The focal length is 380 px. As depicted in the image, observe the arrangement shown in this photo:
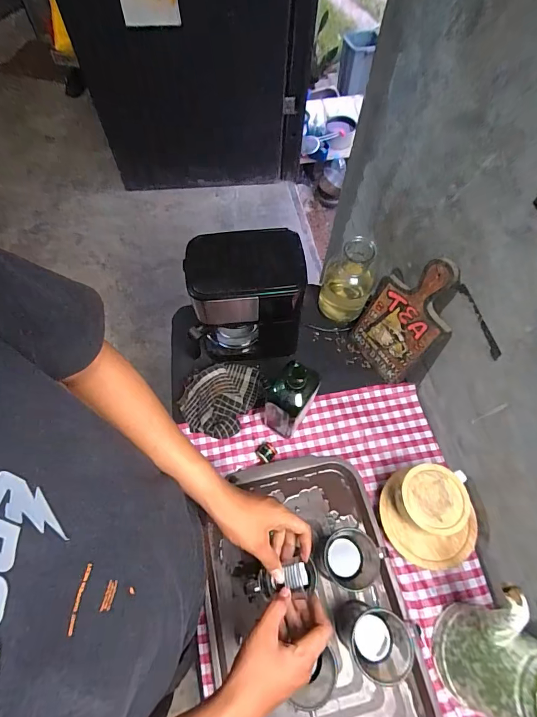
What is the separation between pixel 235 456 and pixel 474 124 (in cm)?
65.6

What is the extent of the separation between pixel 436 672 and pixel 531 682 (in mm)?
180

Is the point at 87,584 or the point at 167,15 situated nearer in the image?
the point at 87,584

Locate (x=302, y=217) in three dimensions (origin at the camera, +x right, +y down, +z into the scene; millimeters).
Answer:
(187, -781, 2047)

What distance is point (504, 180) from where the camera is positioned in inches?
18.91

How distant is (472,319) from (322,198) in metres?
1.942

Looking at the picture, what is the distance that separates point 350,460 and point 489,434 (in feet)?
0.794

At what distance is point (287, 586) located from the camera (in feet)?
1.631

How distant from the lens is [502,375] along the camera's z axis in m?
0.555

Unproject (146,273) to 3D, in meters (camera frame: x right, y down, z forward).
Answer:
(-0.597, -0.423, 1.815)

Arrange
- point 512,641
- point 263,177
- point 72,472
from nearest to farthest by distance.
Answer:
point 72,472
point 512,641
point 263,177

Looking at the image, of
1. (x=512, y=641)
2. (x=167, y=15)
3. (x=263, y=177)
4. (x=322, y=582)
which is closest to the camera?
(x=512, y=641)

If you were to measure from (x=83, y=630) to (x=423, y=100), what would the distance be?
0.822 meters

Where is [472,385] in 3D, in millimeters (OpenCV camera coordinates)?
(318, 38, 617)

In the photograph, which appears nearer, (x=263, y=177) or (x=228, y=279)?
(x=228, y=279)

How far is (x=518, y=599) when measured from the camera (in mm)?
494

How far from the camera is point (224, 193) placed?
205.5 centimetres

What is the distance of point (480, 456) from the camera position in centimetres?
64.4

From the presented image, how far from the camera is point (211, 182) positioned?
2071 millimetres

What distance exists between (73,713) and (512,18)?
78.1cm

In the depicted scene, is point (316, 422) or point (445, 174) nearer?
point (445, 174)

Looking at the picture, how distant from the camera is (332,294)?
2.810 ft

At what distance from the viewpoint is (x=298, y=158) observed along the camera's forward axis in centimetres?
220.5
